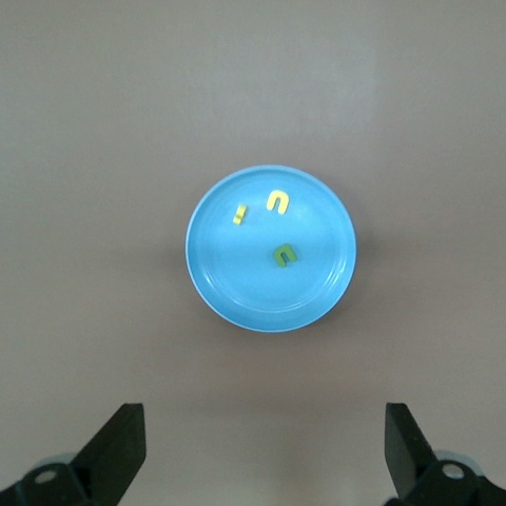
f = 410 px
the blue plate at pixel (315, 290) offset from gripper (L/R) ... 3.9 cm to the right
tool tip to the blue plate at pixel (315, 290) along axis ... 33.8 cm
